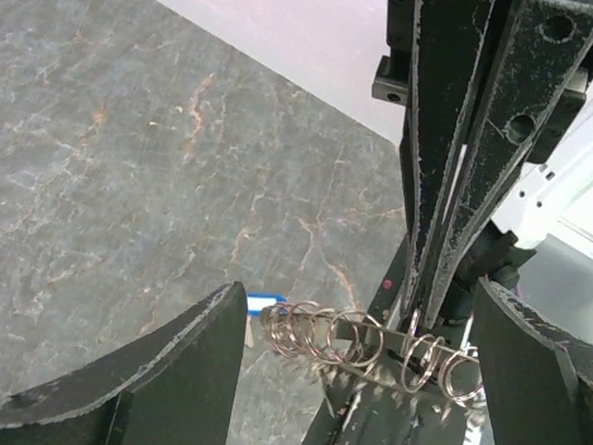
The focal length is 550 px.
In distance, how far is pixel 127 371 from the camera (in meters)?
0.090

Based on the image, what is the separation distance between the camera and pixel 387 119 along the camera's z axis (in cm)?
83.4

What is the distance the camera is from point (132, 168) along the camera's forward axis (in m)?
0.607

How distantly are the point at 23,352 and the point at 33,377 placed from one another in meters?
0.023

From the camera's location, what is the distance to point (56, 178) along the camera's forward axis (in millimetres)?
567

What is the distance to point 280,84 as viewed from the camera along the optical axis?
31.67 inches

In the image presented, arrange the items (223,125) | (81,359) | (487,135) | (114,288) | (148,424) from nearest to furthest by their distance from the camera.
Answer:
(148,424) → (487,135) → (81,359) → (114,288) → (223,125)

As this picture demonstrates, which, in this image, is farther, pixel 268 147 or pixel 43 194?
pixel 268 147

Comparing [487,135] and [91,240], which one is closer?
[487,135]

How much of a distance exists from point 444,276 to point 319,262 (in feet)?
1.373

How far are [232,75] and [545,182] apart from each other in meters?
0.473

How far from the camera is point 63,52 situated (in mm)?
698

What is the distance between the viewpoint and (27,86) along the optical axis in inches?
25.23

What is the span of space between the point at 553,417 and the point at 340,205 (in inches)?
23.31

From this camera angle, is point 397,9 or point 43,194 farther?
point 43,194

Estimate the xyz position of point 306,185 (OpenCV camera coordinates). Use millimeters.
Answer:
(15, -46, 679)

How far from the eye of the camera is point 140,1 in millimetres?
829

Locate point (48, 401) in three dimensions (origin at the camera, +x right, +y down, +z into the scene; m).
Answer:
(-0.032, 0.024, 0.077)

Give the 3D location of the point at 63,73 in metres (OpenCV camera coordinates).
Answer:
(-0.267, -0.173, 0.672)

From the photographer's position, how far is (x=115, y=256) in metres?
0.530

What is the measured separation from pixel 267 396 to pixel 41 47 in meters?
0.500

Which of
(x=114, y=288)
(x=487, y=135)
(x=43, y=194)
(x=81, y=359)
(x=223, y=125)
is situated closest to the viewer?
(x=487, y=135)

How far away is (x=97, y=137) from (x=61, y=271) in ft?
0.595
